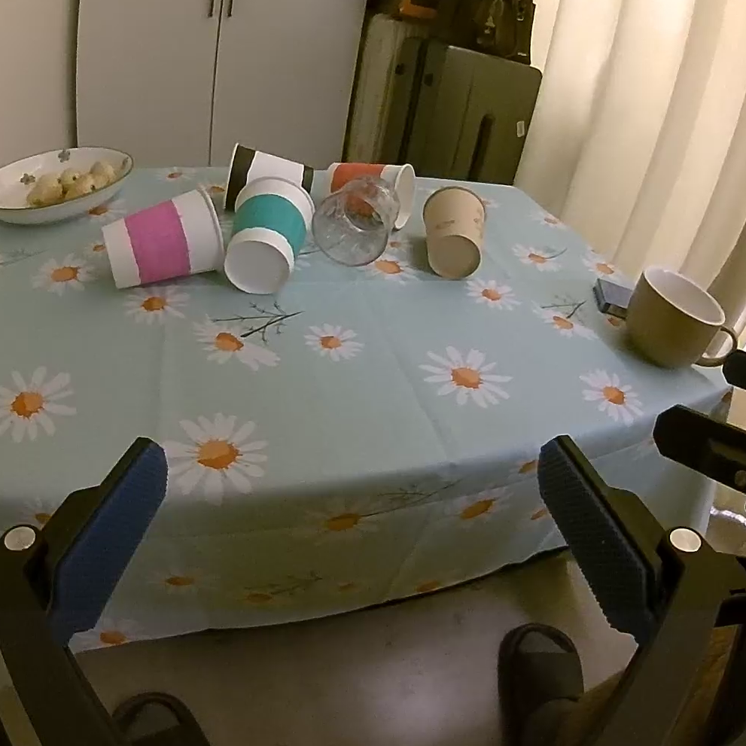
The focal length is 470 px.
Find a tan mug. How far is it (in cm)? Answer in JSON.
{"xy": [673, 321], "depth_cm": 34.7}
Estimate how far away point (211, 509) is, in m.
0.224
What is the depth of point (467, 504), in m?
0.299
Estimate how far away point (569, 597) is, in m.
0.571
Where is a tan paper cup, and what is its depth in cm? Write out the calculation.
Pixel: (455, 215)
Endpoints: (425, 232), (482, 232)
Size in pixels = 482 − 425 = 57 px
Physical size ≈ 5.6 cm
Depth = focal length × physical size / size in pixels = 470 × 5.6 / 57 = 46.2 cm
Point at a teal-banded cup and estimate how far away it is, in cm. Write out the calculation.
Pixel: (275, 211)
Endpoints: (234, 224), (301, 247)
Size in pixels = √((301 − 234)² + (247 − 224)²) = 71 px
Physical size ≈ 5.8 cm
Depth = focal length × physical size / size in pixels = 470 × 5.8 / 71 = 38.4 cm
